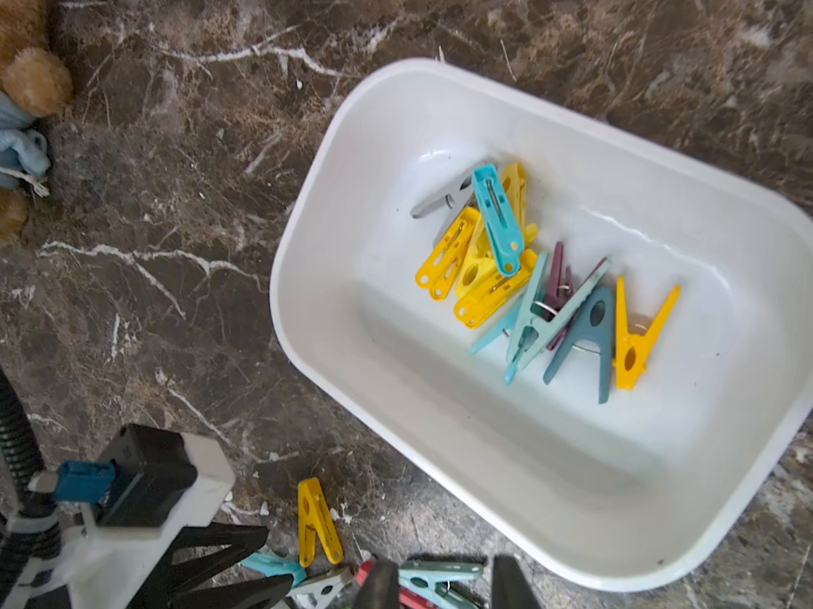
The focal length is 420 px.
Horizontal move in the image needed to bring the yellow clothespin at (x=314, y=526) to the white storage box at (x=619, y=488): right.
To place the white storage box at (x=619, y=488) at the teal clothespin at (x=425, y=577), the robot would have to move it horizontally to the left in the image.
